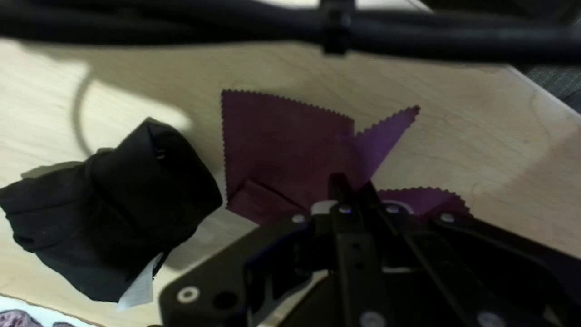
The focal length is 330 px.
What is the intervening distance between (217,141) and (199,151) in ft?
0.05

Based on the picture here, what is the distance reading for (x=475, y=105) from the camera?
0.21 m

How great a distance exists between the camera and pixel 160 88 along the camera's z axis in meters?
0.21

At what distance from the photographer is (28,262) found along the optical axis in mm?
289

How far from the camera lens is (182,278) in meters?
0.09

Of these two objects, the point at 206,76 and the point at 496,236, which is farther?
the point at 206,76

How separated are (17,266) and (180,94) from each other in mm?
231

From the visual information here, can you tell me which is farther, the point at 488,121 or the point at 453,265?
the point at 488,121

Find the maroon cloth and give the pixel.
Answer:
(286, 141)

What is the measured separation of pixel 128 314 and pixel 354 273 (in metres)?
0.32

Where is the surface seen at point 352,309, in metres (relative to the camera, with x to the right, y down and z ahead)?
(0.013, 0.031, 0.072)

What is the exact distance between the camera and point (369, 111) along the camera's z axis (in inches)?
8.46

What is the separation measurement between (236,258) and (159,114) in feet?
0.49

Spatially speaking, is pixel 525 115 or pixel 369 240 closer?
pixel 369 240

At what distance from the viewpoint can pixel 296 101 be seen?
0.685 feet

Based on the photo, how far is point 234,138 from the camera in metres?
0.22

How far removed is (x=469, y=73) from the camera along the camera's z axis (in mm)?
202

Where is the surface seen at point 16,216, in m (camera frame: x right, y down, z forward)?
(-0.174, 0.033, 0.210)
